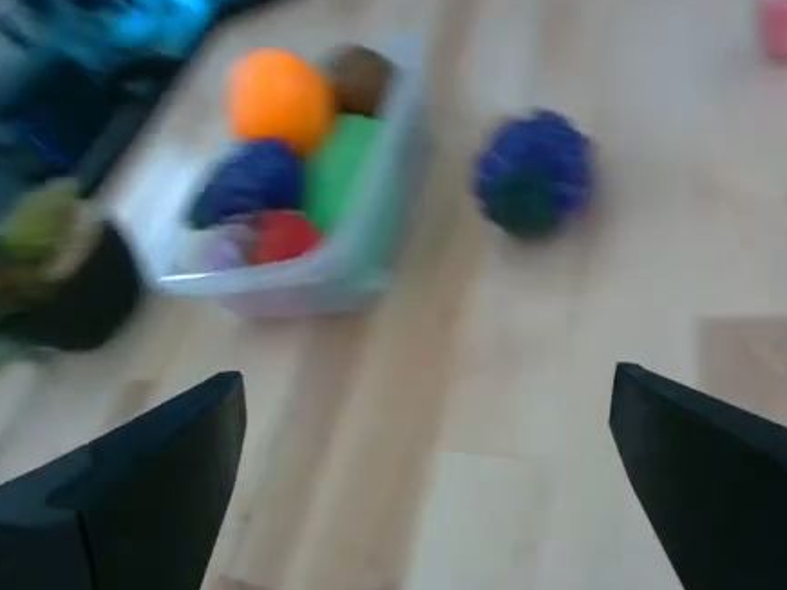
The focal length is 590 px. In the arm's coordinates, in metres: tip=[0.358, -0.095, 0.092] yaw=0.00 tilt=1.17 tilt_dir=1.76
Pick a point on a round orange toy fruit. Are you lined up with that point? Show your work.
Round orange toy fruit: at (281, 93)
Going straight down, the gripper lands at: (546, 576)
Error right in the picture ~ -0.064 m
Error up in the picture ~ 0.200 m
Picture right, in the arm's axes = (cos(yaw), sin(yaw)) = (cos(0.00), sin(0.00)) = (1.000, 0.000)
Picture up, in the arm's axes = (-sin(yaw), cos(yaw)) = (0.000, 1.000)
Move = error right * picture right + error up * picture up = -0.064 * (1.000, 0.000) + 0.200 * (0.000, 1.000) = (-0.064, 0.200) m
Goal = tip + move = (0.358, -0.095) + (-0.064, 0.200) = (0.294, 0.105) m
Length of the move = sqrt((-0.064)**2 + 0.200**2) = 0.210 m
Lined up (within 0.02 m)? 0.210 >= 0.02, so no
